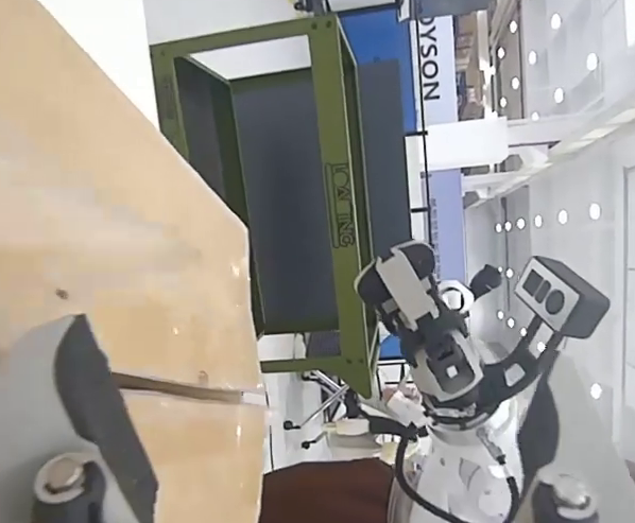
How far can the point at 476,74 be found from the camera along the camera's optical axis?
6400mm

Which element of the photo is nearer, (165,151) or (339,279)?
(165,151)

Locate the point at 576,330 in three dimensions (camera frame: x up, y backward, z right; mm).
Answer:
(-48, -351, 184)

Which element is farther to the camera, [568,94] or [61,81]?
[568,94]

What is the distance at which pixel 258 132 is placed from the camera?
1.38 meters

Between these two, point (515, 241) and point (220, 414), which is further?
point (515, 241)

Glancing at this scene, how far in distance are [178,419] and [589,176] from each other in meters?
7.29

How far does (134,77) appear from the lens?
1.879ft

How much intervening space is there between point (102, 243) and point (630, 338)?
6.82 m

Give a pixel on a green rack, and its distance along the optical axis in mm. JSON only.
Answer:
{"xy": [307, 184], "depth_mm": 1391}

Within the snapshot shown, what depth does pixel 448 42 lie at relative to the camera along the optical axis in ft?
19.20

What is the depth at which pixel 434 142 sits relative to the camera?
20.345 feet

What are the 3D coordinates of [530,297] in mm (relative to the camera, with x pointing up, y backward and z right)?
(-27, -388, 164)

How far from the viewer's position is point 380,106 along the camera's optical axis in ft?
4.67

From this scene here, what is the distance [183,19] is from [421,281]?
2.37 metres

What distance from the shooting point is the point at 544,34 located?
6260mm

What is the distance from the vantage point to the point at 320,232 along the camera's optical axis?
1.41 m

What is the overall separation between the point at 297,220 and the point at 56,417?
4.382 ft
